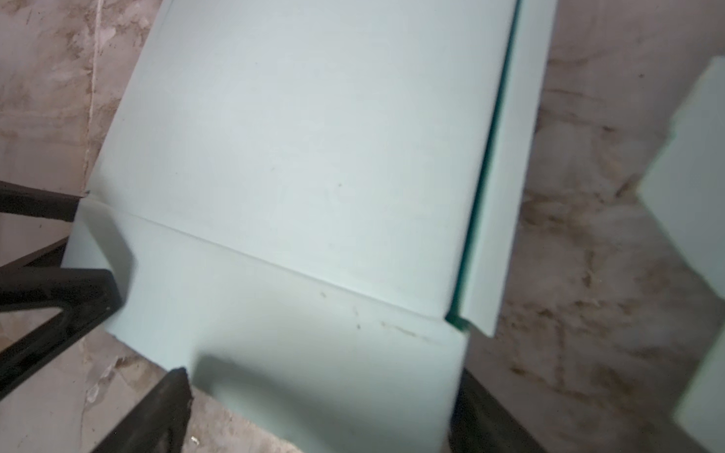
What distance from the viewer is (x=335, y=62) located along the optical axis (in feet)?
0.334

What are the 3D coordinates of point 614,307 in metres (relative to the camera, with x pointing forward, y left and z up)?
(0.114, -0.075, -0.022)

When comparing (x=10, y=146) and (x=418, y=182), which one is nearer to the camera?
(x=418, y=182)

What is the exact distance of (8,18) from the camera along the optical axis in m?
0.264

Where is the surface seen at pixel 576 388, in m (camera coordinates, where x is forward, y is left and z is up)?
(0.113, -0.062, -0.044)

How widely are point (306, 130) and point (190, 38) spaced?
2.93 inches

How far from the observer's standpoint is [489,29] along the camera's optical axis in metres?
0.092

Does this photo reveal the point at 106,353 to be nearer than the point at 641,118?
No

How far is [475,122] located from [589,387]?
8.2cm

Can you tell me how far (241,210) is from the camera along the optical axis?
10.0cm

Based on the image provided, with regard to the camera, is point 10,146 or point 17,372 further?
point 10,146

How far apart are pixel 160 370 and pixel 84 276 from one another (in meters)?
0.071

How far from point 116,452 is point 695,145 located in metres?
0.142

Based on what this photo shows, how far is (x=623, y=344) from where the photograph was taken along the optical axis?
0.369ft

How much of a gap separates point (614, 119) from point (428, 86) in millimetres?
74

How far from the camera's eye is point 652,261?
11.4 centimetres

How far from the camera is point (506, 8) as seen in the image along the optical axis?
9.2 centimetres

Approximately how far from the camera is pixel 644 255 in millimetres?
115

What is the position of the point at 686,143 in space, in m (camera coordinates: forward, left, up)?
(0.088, -0.075, 0.019)

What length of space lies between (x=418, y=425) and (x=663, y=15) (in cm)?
15.1

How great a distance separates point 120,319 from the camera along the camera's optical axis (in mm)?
109

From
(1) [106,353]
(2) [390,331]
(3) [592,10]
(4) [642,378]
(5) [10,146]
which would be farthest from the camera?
(5) [10,146]

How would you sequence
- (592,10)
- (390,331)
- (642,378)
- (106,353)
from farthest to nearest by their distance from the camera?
(106,353) > (592,10) > (642,378) > (390,331)
